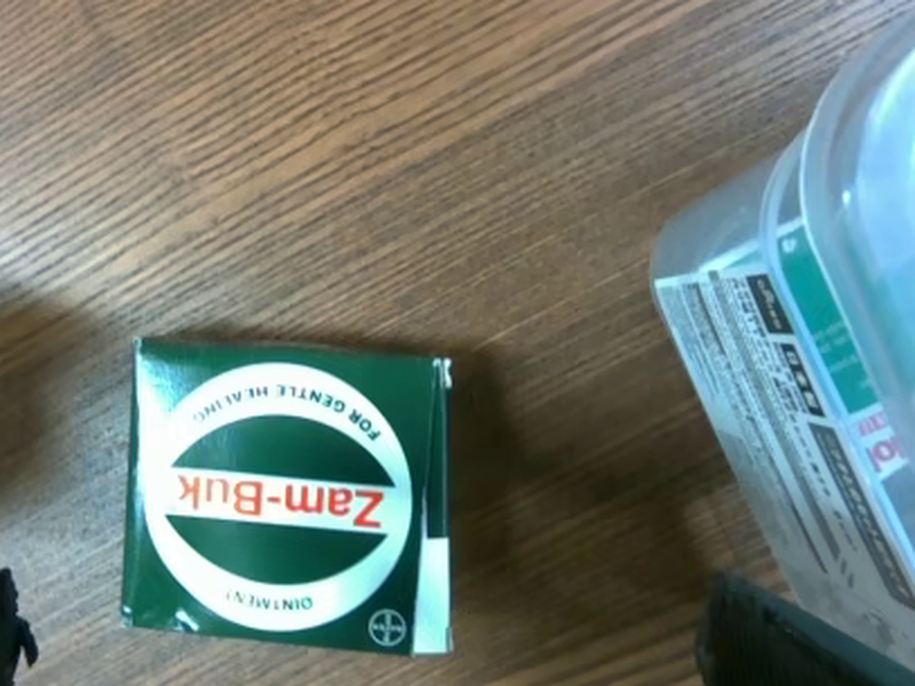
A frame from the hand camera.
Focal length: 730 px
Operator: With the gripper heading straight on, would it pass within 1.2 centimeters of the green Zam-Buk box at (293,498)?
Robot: No.
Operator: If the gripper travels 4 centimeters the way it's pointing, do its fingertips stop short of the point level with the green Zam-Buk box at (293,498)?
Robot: Yes.
